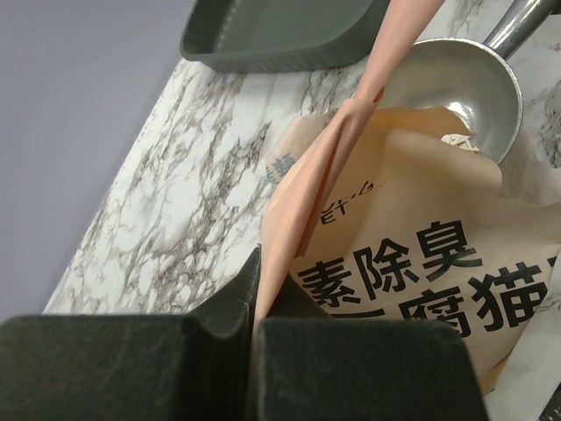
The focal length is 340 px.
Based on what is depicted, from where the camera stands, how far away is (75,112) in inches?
23.73

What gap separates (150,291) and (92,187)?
29.6cm

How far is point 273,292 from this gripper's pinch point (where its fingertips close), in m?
0.061

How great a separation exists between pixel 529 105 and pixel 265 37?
37.9cm

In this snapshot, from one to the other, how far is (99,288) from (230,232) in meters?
0.312

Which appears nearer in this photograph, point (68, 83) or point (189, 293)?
point (189, 293)

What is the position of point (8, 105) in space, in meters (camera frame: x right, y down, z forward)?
(-0.435, -0.173, 0.538)

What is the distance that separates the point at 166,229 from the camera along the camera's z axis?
52.8 centimetres

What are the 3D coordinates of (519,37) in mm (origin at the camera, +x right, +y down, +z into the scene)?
(105, -78, 150)

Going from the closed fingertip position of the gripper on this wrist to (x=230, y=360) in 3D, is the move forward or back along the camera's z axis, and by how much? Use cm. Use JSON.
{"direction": "back", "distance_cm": 10.1}

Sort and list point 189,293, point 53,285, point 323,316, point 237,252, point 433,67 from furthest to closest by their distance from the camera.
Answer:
point 53,285
point 189,293
point 237,252
point 433,67
point 323,316

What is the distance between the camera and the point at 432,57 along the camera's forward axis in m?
0.175

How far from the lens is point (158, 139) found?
0.625 meters

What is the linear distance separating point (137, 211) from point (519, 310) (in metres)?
0.573

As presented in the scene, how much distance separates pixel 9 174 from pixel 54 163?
0.069 meters

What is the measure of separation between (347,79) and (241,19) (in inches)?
11.01

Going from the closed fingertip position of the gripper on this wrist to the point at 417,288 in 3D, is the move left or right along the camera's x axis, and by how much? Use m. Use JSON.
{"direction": "right", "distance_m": 0.065}

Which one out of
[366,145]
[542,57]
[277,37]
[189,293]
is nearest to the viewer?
[366,145]

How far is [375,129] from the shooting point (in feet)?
0.464

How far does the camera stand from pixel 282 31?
50.1cm

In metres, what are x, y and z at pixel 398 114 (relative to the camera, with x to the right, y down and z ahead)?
(0.050, -0.043, 0.147)

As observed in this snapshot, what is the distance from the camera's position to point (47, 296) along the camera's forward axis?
696 millimetres

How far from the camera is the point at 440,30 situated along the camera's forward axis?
0.353 metres

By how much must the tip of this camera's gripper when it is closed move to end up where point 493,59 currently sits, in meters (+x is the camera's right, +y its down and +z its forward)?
(0.099, -0.088, 0.001)

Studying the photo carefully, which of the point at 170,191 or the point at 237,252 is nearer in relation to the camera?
the point at 237,252

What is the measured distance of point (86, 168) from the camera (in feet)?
2.137

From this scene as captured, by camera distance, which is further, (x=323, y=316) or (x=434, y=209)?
(x=434, y=209)
